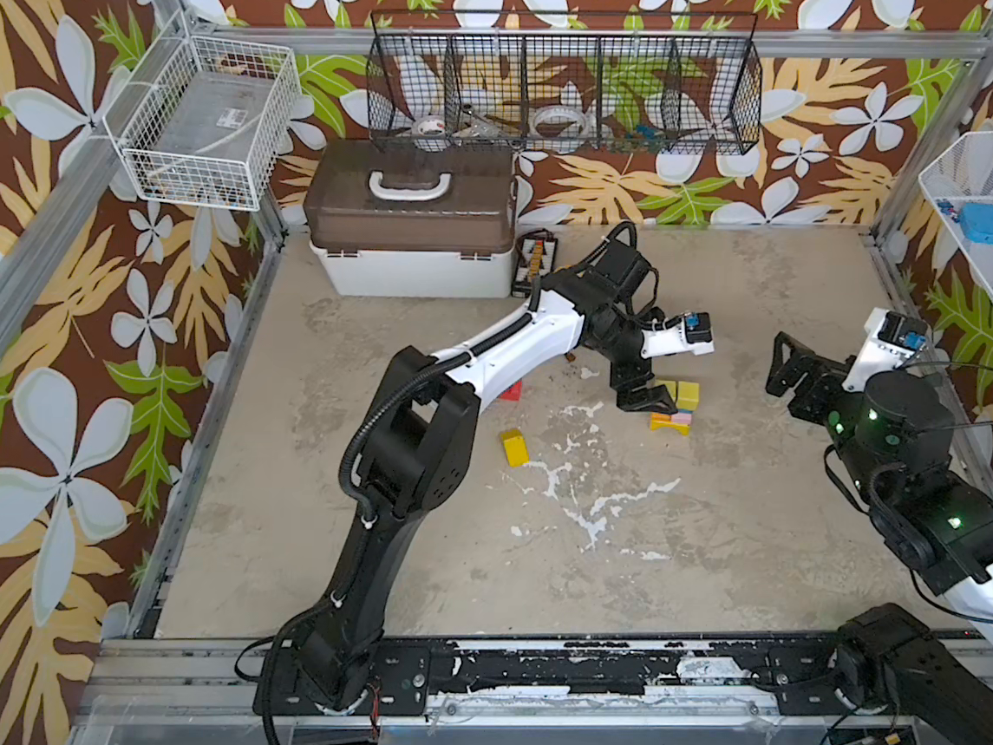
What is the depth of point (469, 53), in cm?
94.5
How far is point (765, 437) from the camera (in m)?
0.959
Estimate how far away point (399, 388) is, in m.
0.566
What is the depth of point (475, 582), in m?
0.831
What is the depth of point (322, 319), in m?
1.095
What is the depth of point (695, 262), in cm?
118.7
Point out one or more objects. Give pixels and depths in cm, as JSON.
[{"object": "black base rail", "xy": [798, 674], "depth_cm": 75.5}, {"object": "yellow wooden block", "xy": [515, 443], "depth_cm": 93.2}, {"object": "blue object in basket", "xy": [986, 223], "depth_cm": 87.2}]
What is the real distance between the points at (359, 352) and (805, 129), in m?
0.849
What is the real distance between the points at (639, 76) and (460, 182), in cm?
32.3
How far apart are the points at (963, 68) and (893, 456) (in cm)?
74.3
